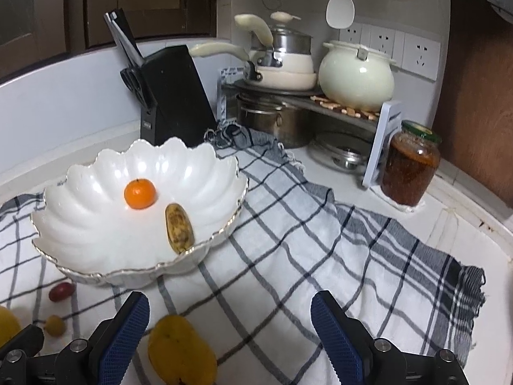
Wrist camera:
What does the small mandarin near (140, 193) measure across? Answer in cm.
The small mandarin near (140, 193): about 4.8 centimetres.
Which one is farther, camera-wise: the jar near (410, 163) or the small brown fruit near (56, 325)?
Looks like the jar.
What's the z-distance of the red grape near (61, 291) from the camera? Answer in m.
Roughly 0.231 metres.
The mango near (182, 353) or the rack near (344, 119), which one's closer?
Going with the mango.
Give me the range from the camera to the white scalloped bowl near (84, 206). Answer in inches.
The camera is 13.4 inches from the white scalloped bowl near (84, 206).
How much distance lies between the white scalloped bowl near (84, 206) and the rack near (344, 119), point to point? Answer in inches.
My estimate is 17.9 inches.
